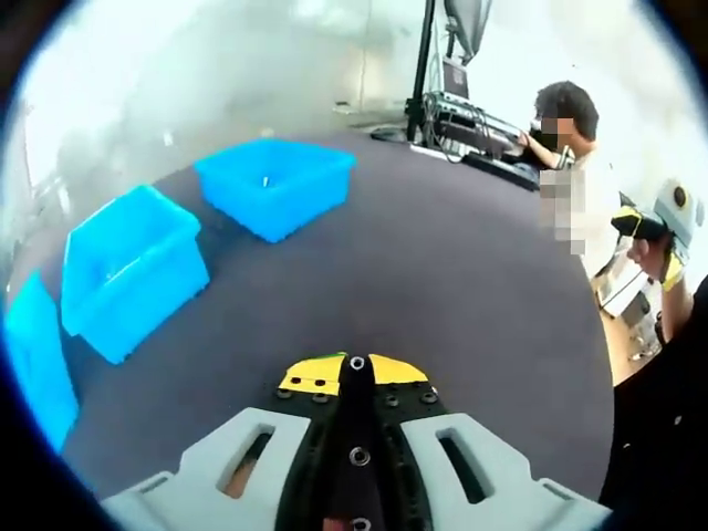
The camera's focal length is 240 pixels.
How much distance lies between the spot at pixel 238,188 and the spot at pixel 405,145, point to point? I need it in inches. I get 18.6in.
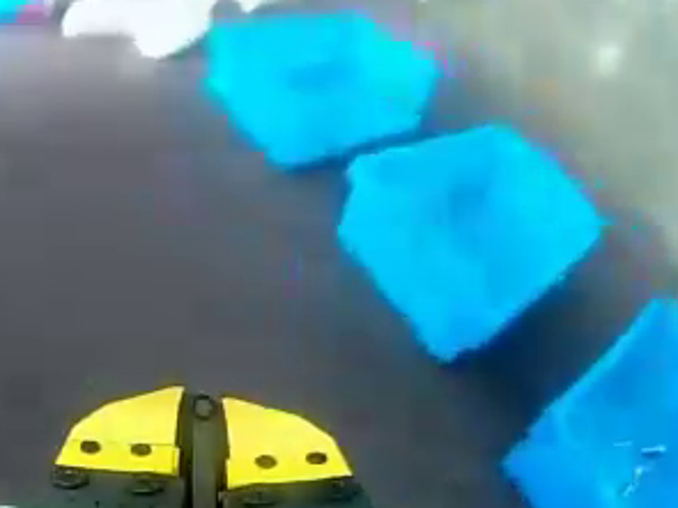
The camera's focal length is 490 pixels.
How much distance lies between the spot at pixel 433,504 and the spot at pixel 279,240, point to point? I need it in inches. I get 6.7in.
